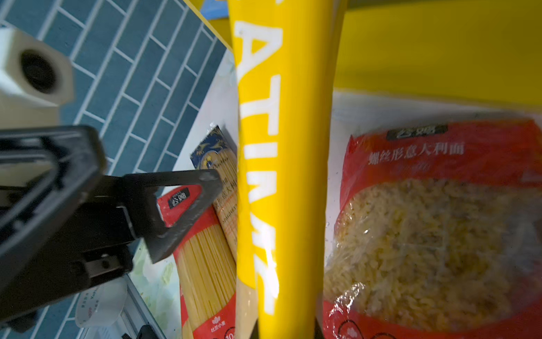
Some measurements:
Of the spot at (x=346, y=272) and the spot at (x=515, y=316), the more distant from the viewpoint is the spot at (x=346, y=272).
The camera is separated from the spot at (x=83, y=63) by 459 mm.
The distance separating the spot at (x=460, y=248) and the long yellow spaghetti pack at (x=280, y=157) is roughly 172 mm.
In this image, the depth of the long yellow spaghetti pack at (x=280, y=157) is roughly 56 mm.
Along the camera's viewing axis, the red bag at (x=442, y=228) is 165 mm out.
